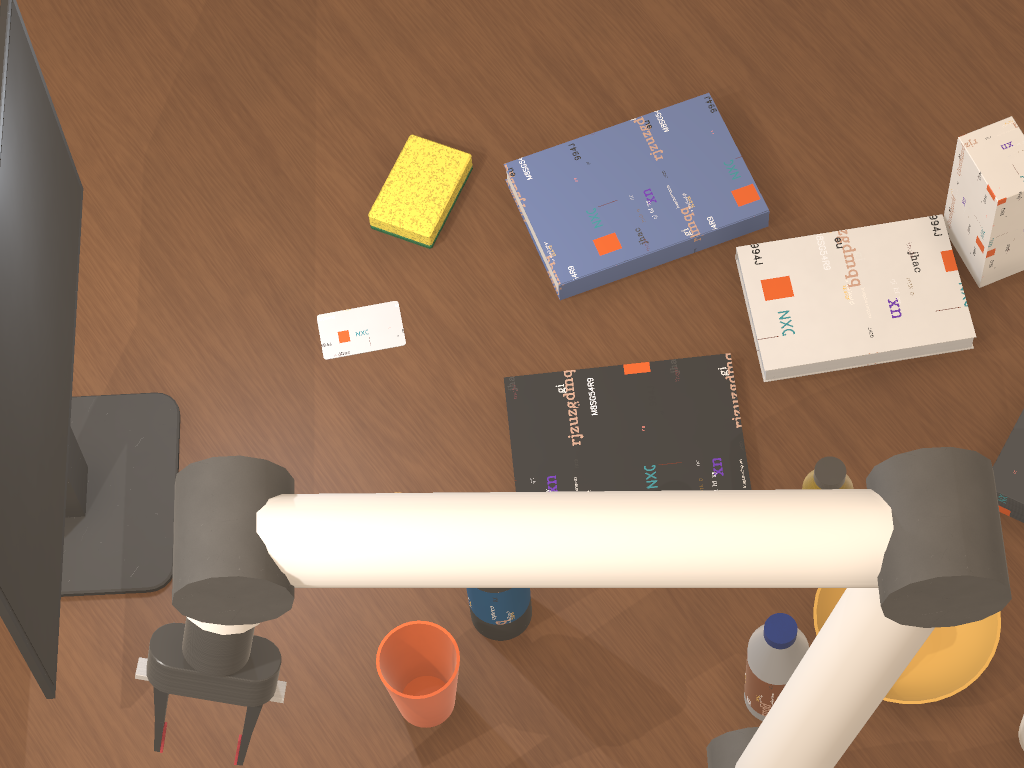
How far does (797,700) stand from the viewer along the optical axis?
2.094 m

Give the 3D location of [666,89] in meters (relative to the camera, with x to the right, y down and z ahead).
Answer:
(0.167, -0.318, 2.834)

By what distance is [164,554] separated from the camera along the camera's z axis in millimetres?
2590

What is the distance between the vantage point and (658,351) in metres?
2.682

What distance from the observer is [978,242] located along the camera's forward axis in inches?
104.26

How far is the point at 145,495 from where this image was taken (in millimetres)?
2622

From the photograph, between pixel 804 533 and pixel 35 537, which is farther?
pixel 35 537

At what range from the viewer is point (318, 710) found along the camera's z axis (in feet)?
8.250

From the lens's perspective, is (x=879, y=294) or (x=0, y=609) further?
(x=879, y=294)

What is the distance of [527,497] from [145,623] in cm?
76.6

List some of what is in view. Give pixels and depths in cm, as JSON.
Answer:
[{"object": "book", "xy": [635, 196], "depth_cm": 273.5}, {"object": "box", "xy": [988, 201], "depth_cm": 257.6}]

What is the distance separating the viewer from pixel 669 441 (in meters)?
2.620

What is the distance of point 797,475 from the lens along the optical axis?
8.556 ft

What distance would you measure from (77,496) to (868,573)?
3.277 feet

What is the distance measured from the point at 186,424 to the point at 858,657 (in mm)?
927

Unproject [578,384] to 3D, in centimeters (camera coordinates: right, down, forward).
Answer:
(6.7, 0.1, 265.5)

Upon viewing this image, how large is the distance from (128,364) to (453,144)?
422 millimetres

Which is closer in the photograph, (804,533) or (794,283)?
(804,533)
